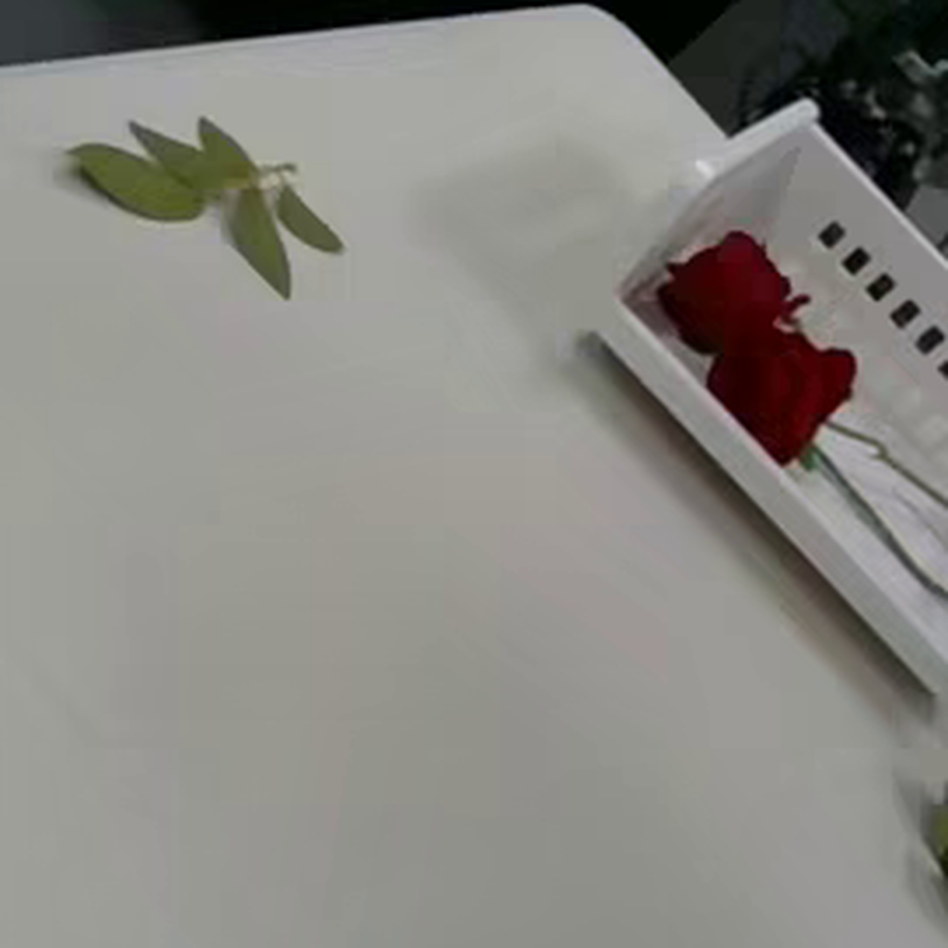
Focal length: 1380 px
How far from the camera would you say the red rose near (774, 390) is?
[a] 398mm [b] 1566mm [c] 789mm [d] 3109mm
Answer: c
What does the red rose near (774, 390) measure across?
[a] 66mm [b] 106mm
Answer: a
